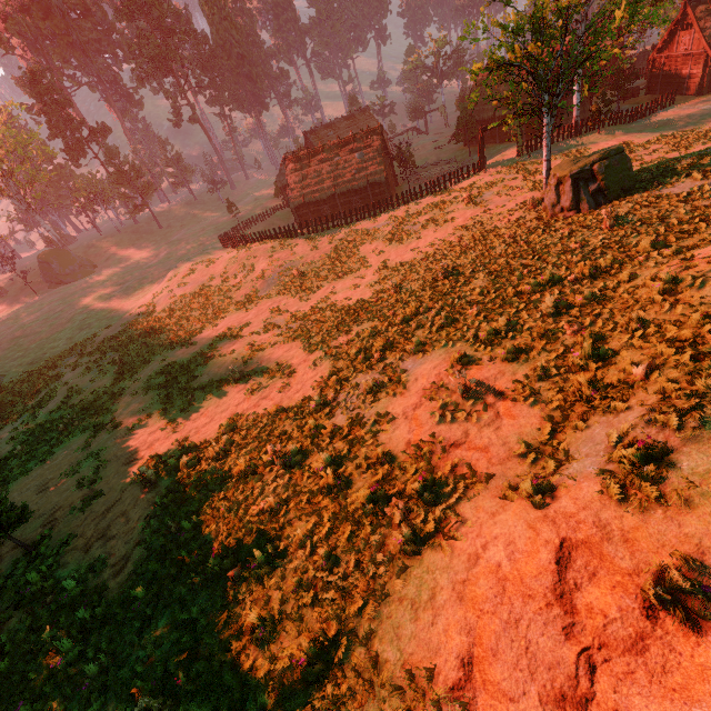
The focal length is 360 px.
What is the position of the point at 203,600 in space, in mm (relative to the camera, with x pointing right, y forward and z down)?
(-3129, 7336, 5055)

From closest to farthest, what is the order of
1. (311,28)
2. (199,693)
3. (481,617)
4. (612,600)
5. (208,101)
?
(612,600)
(481,617)
(199,693)
(208,101)
(311,28)

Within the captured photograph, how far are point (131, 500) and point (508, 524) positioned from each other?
12.1 metres

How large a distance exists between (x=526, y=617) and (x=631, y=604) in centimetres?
119

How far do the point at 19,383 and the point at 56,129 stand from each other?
49739 mm

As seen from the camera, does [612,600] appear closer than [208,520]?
Yes

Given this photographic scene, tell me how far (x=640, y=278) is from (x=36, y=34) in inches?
3781

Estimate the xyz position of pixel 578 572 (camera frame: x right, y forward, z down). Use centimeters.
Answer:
(279, 445, 272)

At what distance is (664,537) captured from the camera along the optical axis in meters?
4.11

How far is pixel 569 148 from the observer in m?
32.0

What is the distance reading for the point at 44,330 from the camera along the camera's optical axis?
123 feet

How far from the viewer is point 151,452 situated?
14352 mm

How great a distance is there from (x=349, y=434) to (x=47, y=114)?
75534 millimetres

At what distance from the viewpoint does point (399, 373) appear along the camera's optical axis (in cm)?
1114

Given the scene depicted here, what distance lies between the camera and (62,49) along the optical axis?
212ft

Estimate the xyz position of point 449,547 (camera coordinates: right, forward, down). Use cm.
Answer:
(153, 578, 312)

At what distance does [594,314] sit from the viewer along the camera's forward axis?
30.9 feet

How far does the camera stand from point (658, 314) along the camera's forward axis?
7.91 m

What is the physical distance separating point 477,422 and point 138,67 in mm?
85057

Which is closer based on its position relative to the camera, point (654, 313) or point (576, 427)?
point (576, 427)

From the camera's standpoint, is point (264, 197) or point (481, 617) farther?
point (264, 197)

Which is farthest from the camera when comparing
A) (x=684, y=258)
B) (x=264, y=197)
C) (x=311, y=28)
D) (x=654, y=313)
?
(x=311, y=28)

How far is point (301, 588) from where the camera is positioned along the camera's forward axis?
6.34 metres
